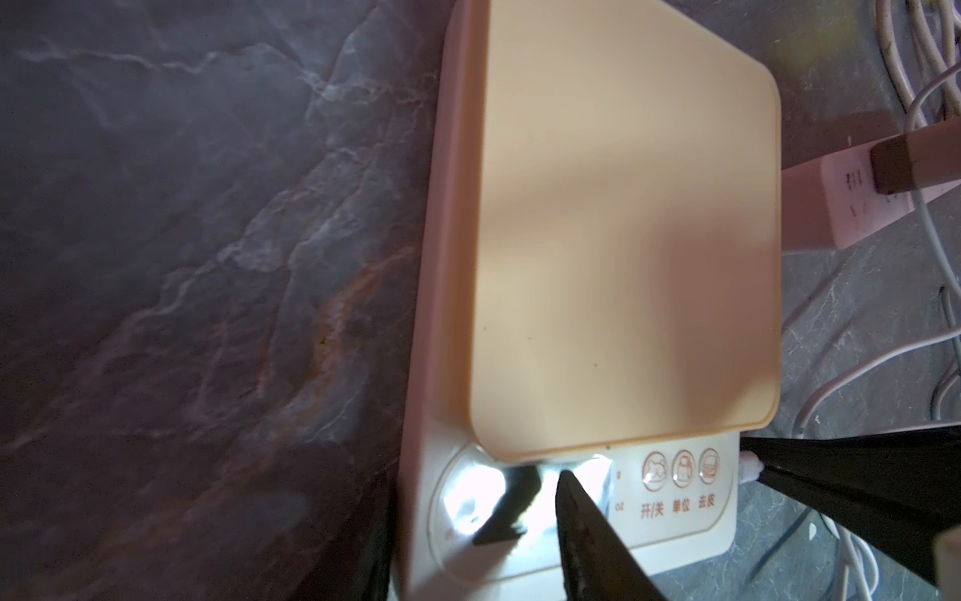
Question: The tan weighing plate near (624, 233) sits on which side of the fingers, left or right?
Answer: right

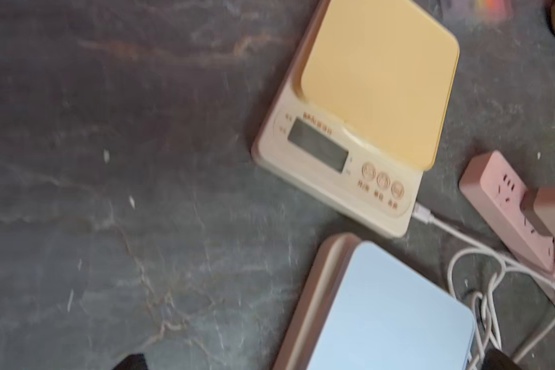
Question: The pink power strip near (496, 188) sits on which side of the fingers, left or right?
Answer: right

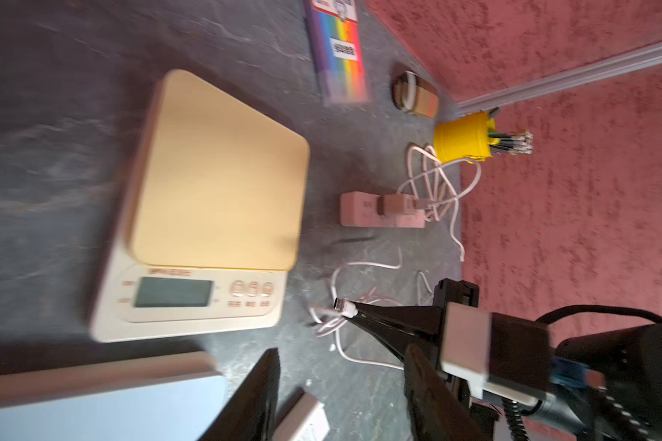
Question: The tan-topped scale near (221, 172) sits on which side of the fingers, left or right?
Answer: left

